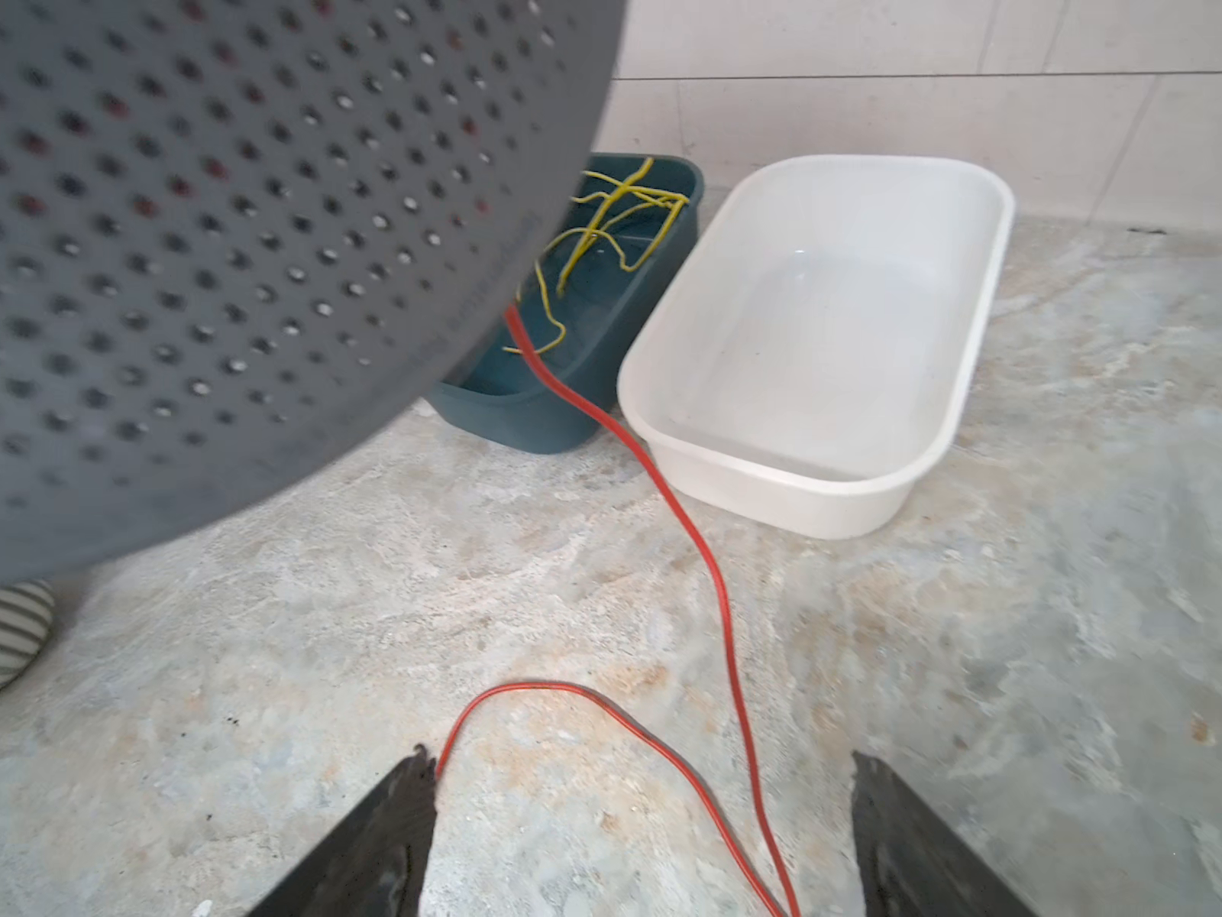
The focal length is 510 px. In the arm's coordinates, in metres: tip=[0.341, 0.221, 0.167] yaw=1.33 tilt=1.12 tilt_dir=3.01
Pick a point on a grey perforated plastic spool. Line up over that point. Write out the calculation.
Grey perforated plastic spool: at (250, 199)
Spot straight below the gripper: (713, 853)
Offset right in the image ≈ -0.029 m
Offset up in the image ≈ 0.050 m
Image right, in the arm's axes = (cos(yaw), sin(yaw)) = (cos(1.33), sin(1.33)) = (0.238, 0.971)
Image up, in the arm's axes = (-sin(yaw), cos(yaw)) = (-0.971, 0.238)
Move = offset right × image right + offset up × image up = -0.029 × (0.238, 0.971) + 0.050 × (-0.971, 0.238) = (-0.055, -0.016) m
Goal = tip + move = (0.341, 0.221) + (-0.055, -0.016) = (0.286, 0.205) m
Distance to move = √((-0.055)² + (-0.016)²) = 0.057 m
Lined up before the move (within 0.02 m)? 0.057 ≥ 0.02, so no
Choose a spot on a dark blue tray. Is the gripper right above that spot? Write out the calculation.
Dark blue tray: at (530, 409)
Spot straight below the gripper: (713, 853)
Offset right in the image ≈ -0.080 m
Offset up in the image ≈ 0.197 m
Image right, in the arm's axes = (cos(yaw), sin(yaw)) = (cos(1.33), sin(1.33)) = (0.238, 0.971)
Image up, in the arm's axes = (-sin(yaw), cos(yaw)) = (-0.971, 0.238)
Move = offset right × image right + offset up × image up = -0.080 × (0.238, 0.971) + 0.197 × (-0.971, 0.238) = (-0.210, -0.031) m
Goal = tip + move = (0.341, 0.221) + (-0.210, -0.031) = (0.131, 0.190) m
Distance to move = √((-0.210)² + (-0.031)²) = 0.212 m
Lined up (within 0.02 m)? 0.212 ≥ 0.02, so no
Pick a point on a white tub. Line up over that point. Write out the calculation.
White tub: at (795, 374)
Spot straight below the gripper: (713, 853)
Offset right in the image ≈ 0.077 m
Offset up in the image ≈ 0.242 m
Image right, in the arm's axes = (cos(yaw), sin(yaw)) = (cos(1.33), sin(1.33)) = (0.238, 0.971)
Image up, in the arm's axes = (-sin(yaw), cos(yaw)) = (-0.971, 0.238)
Move = offset right × image right + offset up × image up = 0.077 × (0.238, 0.971) + 0.242 × (-0.971, 0.238) = (-0.217, 0.132) m
Goal = tip + move = (0.341, 0.221) + (-0.217, 0.132) = (0.124, 0.353) m
Distance to move = √((-0.217)² + 0.132²) = 0.254 m
Lined up before the move (within 0.02 m)? 0.254 ≥ 0.02, so no
